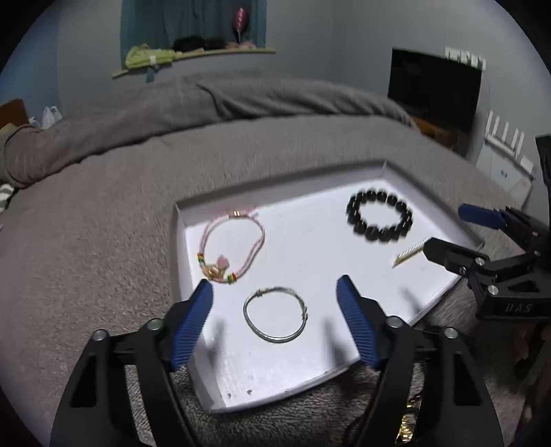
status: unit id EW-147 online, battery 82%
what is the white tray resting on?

a bed with a grey cover

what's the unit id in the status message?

the unit id is EW-147.

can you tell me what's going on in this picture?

a white tray holding a few bracelets and a small thin stick sits on a grey-covered bed, with black and blue gripper fingers reaching in from the bottom and right.

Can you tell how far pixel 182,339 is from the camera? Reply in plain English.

Pixel 182,339 lies at roughly 7 centimetres from the camera.

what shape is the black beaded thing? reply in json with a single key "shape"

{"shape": "ring"}

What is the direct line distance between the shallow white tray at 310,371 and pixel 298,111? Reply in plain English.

The Euclidean distance from the shallow white tray at 310,371 to pixel 298,111 measures 63 centimetres.

